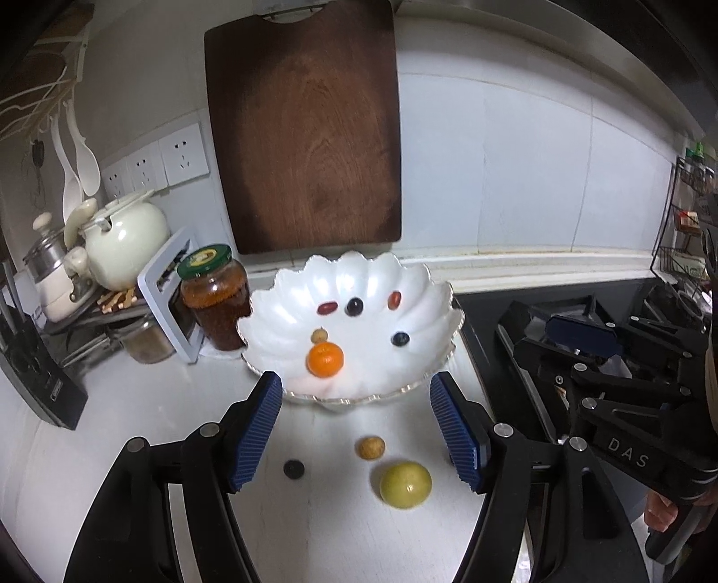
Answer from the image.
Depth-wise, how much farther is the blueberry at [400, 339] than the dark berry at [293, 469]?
Around 122 millimeters.
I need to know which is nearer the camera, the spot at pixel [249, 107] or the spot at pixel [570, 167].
The spot at pixel [249, 107].
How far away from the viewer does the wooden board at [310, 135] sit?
Around 321 millimeters.
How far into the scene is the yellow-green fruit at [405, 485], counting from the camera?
Around 195 millimeters.
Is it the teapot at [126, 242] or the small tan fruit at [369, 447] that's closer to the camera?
The small tan fruit.
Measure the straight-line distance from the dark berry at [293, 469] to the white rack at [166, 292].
Around 278 millimeters.
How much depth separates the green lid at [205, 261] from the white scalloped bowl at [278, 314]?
Around 79 millimeters.
